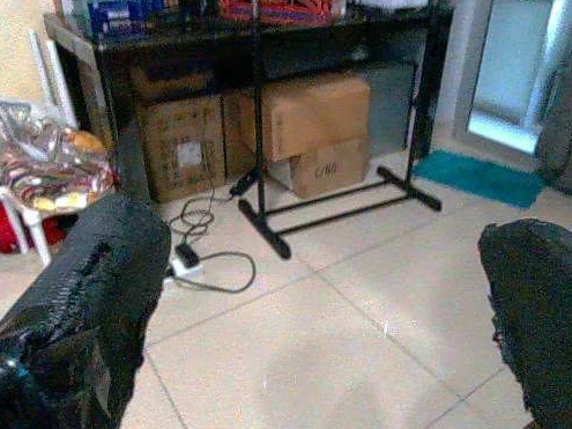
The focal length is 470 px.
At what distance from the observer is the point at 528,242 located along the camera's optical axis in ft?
0.259

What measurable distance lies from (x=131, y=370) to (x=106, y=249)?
2.0 centimetres

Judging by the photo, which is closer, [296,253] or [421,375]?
[421,375]

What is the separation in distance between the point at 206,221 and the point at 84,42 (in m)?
0.718

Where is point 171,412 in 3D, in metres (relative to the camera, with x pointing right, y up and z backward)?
(-0.252, -0.435, -1.066)

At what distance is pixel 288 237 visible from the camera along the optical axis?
1.593 meters

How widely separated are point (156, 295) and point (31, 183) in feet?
4.398

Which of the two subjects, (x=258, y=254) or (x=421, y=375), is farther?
(x=258, y=254)

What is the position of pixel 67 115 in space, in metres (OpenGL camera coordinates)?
(-0.702, 0.320, -1.492)

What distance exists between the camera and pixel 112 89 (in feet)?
3.929

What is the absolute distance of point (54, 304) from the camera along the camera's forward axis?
0.066m

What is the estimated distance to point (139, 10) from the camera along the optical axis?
57.70 inches

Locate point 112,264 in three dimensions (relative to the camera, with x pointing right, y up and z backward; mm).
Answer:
(-27, -8, -75)

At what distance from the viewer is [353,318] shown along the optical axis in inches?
50.37

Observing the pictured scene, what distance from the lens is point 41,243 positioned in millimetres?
1321

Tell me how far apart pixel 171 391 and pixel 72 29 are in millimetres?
1026

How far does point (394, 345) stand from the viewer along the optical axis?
1203 millimetres

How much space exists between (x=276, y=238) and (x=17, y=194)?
753 millimetres

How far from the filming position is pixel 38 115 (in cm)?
144.9

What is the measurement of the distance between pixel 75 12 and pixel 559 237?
5.582 ft
